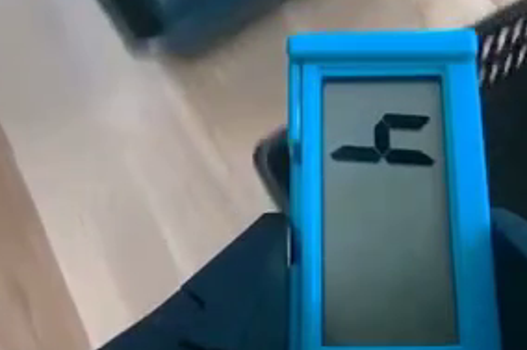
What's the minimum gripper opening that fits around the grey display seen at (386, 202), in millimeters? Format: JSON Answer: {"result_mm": 21}
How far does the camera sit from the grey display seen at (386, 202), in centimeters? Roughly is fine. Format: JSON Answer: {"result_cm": 10}
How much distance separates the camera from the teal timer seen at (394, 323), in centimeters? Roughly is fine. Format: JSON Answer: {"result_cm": 9}
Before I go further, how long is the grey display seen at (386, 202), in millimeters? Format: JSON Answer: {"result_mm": 45}
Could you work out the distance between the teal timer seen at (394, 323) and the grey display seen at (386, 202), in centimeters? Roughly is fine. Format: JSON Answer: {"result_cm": 2}
